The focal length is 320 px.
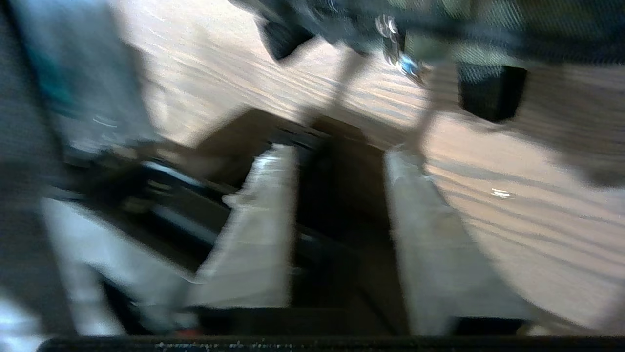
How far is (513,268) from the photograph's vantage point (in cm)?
39.9

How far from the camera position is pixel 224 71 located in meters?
0.458

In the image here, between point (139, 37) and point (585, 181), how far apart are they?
2.036 ft

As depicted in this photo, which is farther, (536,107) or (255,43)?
(255,43)

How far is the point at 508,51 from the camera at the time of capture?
15.6cm

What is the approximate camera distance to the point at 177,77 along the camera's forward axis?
0.509 meters

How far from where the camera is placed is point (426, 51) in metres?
0.183

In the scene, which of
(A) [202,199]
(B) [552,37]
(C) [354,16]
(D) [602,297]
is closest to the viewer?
(B) [552,37]

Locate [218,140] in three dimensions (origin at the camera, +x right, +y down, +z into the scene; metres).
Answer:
(-0.163, -0.065, 0.533)

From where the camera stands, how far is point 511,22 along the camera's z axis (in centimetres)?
14.6

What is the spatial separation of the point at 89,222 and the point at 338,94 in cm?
28.9

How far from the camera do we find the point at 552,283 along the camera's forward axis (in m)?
0.387

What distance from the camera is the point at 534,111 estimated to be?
0.296m

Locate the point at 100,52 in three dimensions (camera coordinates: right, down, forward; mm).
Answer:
(-341, -201, 496)

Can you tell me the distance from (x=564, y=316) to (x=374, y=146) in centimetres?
32.9

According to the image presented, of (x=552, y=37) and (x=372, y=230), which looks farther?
(x=372, y=230)

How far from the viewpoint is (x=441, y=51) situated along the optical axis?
177 mm

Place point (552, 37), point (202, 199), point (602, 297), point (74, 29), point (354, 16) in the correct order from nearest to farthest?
1. point (552, 37)
2. point (354, 16)
3. point (202, 199)
4. point (602, 297)
5. point (74, 29)

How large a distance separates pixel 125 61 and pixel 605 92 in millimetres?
618

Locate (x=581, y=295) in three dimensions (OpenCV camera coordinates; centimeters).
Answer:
(32.1, 14.1, 37.7)

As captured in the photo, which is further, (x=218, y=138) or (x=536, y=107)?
(x=218, y=138)

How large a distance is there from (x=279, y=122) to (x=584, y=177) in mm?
360

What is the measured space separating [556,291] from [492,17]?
1.277 feet
